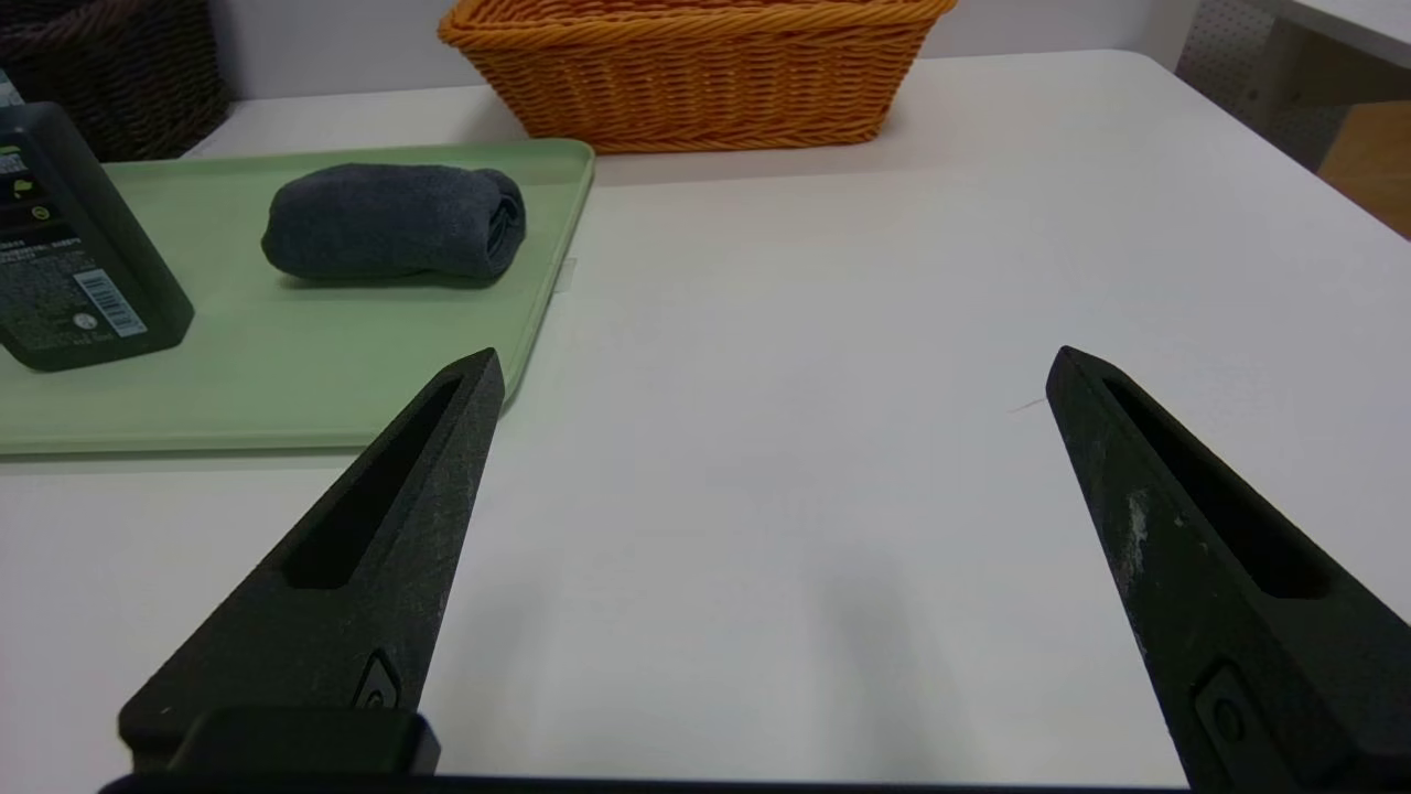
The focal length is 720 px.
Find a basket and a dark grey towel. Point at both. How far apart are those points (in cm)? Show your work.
Basket: at (634, 75), depth ≈ 41.3 cm
Dark grey towel: at (369, 222), depth ≈ 32.8 cm
Offset in the image plane ≈ 15.5 cm
Depth offset = 41.3 - 32.8 = 8.5 cm
Total distance = √(offset in the image plane² + depth offset²) = √(15.5² + 8.5²) = 17.7 cm
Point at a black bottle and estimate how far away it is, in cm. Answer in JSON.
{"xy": [95, 307], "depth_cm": 30.4}
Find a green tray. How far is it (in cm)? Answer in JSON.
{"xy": [301, 362], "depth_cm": 31.3}
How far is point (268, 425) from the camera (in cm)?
28.3
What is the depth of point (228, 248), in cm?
39.7
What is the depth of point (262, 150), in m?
0.512
